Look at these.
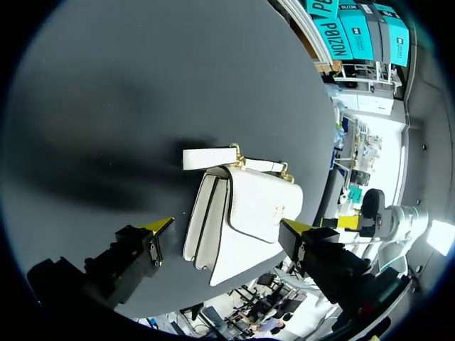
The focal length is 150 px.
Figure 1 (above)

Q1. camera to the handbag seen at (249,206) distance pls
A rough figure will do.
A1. 6 inches.

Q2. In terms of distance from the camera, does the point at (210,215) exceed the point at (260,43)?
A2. No.

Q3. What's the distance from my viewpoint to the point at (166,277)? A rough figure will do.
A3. 6 inches.

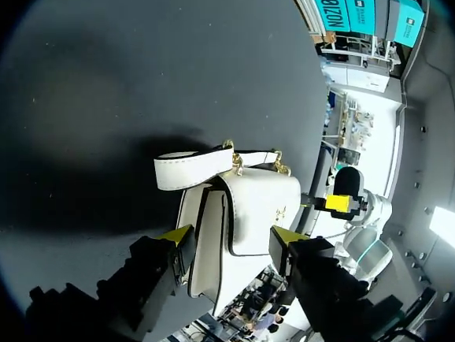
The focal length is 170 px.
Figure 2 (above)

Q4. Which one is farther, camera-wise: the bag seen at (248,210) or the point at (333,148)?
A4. The point at (333,148).

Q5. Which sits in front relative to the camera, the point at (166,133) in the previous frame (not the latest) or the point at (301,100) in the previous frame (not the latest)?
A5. The point at (166,133) in the previous frame (not the latest).

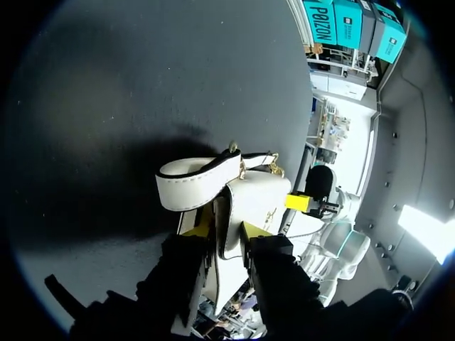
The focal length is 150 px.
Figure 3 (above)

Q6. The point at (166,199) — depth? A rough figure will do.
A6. 3 inches.

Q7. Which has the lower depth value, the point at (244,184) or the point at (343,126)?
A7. The point at (244,184).

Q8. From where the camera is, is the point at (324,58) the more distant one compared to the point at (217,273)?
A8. Yes.

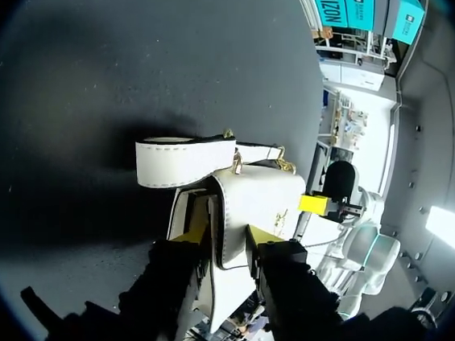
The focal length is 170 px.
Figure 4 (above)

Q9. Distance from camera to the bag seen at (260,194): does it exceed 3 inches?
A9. Yes.

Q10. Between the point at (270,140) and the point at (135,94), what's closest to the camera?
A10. The point at (135,94).

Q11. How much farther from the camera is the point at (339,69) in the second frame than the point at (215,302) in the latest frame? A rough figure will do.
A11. 95 inches.

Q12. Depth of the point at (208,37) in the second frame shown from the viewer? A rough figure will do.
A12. 4 inches.

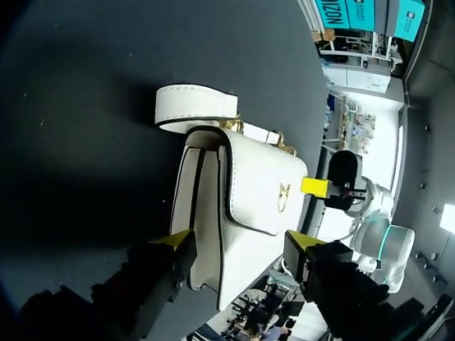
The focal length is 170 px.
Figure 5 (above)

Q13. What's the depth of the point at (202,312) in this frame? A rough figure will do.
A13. 8 inches.

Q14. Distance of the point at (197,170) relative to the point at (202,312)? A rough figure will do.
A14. 9 inches.

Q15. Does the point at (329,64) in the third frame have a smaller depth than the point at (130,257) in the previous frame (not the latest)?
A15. No.

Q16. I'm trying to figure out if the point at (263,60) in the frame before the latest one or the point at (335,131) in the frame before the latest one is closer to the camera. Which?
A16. The point at (263,60) in the frame before the latest one.

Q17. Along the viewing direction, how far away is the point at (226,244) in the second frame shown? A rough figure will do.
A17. 5 inches.

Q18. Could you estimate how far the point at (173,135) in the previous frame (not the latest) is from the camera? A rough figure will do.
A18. 4 inches.

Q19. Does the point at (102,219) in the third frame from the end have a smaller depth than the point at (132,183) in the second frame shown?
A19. Yes.

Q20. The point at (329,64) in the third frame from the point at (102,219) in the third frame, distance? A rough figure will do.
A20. 158 inches.

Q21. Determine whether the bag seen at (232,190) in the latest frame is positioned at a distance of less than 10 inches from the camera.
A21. Yes.

